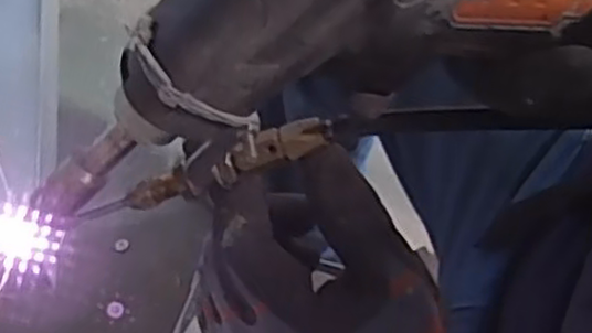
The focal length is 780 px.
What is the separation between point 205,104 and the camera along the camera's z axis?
0.801ft

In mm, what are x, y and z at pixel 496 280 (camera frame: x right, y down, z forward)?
(115, 66, 457)

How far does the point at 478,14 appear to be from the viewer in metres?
0.243

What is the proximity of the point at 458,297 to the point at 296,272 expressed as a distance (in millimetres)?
188

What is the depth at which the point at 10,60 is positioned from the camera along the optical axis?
37.8 cm

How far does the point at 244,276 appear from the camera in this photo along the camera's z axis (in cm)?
30.1

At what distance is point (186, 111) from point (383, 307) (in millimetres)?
120

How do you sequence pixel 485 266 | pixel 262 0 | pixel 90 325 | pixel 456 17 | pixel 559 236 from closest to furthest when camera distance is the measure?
pixel 262 0
pixel 456 17
pixel 559 236
pixel 485 266
pixel 90 325

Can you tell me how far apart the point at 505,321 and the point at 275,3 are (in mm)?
283

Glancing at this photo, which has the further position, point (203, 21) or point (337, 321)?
point (337, 321)

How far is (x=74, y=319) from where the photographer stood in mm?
951

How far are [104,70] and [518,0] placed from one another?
1.018 meters

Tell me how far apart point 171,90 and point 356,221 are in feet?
0.332

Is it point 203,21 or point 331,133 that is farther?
point 331,133

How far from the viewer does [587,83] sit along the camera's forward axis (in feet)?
0.848

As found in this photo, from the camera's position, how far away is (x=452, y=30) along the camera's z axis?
0.802 feet

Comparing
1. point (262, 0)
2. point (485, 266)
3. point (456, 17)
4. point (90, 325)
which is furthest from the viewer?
point (90, 325)

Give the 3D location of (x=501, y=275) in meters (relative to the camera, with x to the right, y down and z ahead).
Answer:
(0.118, 0.062, 0.456)

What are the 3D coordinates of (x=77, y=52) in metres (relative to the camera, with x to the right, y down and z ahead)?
(-0.336, -0.176, 1.195)

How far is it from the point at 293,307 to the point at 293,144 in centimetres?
6.3

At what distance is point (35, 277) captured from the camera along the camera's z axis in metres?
0.356

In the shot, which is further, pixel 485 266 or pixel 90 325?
pixel 90 325

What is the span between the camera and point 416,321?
1.049 ft
